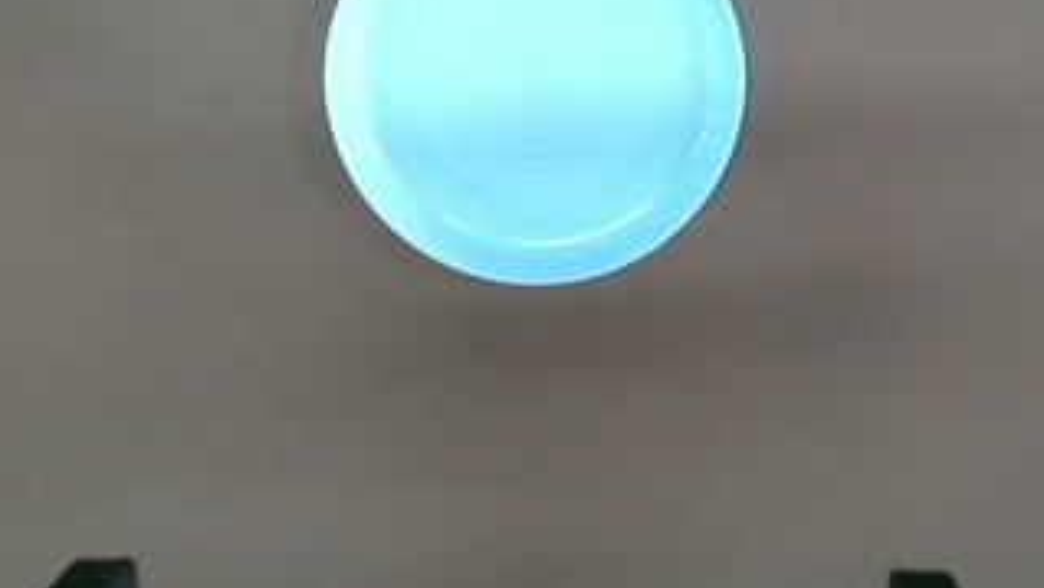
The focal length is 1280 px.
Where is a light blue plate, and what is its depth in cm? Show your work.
Position in the image: (530, 57)
Edges: (326, 77), (743, 77)
Span in the image = 743 - 326 = 417 px
Physical span ≈ 18.4 cm
Distance = focal length * physical span / span in the image = 1280 * 18.4 / 417 = 56.5 cm
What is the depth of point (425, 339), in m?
0.601
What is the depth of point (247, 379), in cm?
60.2
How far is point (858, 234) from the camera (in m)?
0.596
